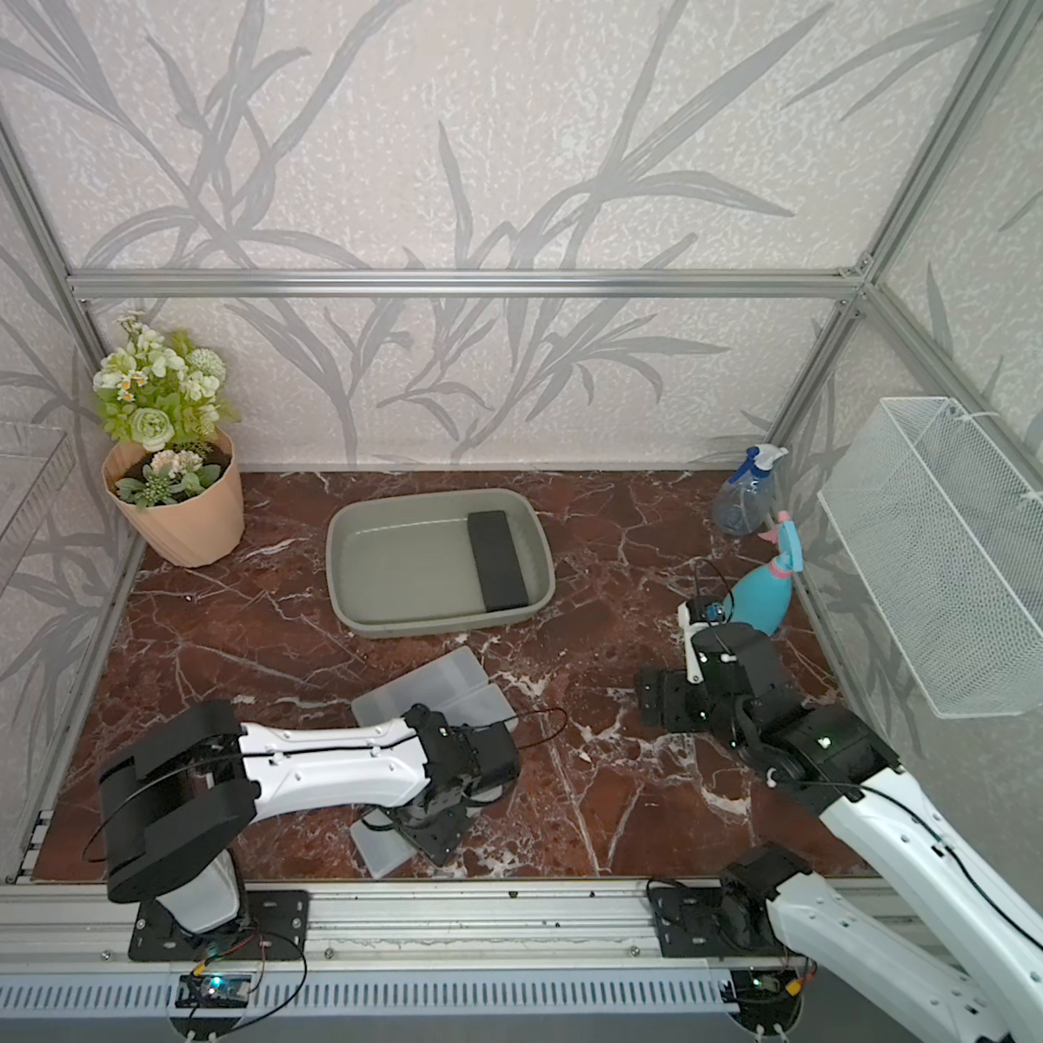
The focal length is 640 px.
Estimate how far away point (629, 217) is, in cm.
91.6
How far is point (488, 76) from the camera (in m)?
0.780
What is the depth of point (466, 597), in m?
1.049
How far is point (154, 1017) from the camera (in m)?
0.702
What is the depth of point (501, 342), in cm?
107.1
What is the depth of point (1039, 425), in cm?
71.7
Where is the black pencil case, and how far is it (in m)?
(495, 556), 1.093 m
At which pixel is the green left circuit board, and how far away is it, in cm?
(195, 990), 72.6 cm
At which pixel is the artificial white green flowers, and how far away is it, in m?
(159, 399), 0.924 m
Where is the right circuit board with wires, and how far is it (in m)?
(767, 997), 0.727 m
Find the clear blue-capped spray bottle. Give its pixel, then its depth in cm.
(740, 507), 116.4 cm
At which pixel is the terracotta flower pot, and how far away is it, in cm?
(194, 531), 97.9 cm
